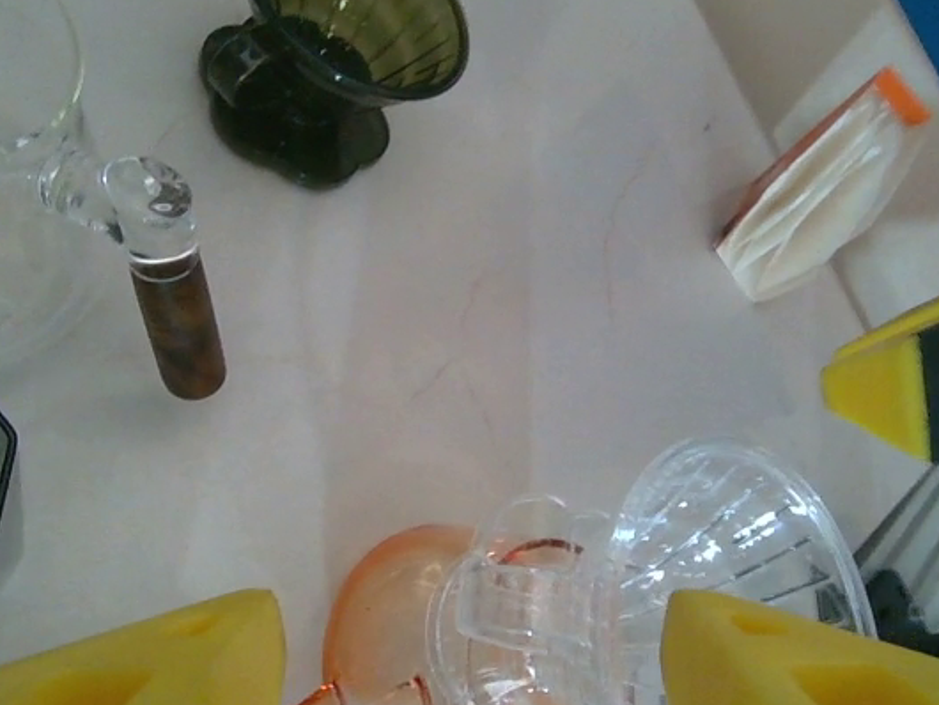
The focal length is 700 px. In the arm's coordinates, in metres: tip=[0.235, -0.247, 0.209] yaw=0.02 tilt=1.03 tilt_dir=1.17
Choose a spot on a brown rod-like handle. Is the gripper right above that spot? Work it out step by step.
Brown rod-like handle: at (172, 294)
Going straight down, the gripper lands at: (160, 673)
Gap right in the picture ~ -0.031 m
Gap up in the picture ~ 0.100 m
Picture right, in the arm's axes = (cos(yaw), sin(yaw)) = (cos(0.02), sin(0.02)) = (1.000, 0.020)
Picture up, in the arm's axes = (-sin(yaw), cos(yaw)) = (-0.020, 1.000)
Move = gap right * picture right + gap up * picture up = -0.031 * (1.000, 0.020) + 0.100 * (-0.020, 1.000) = (-0.033, 0.099) m
Goal = tip + move = (0.235, -0.247) + (-0.033, 0.099) = (0.202, -0.148) m
Length of the move = sqrt((-0.033)**2 + 0.099**2) = 0.104 m
Lined up (within 0.02 m)? 0.104 >= 0.02, so no
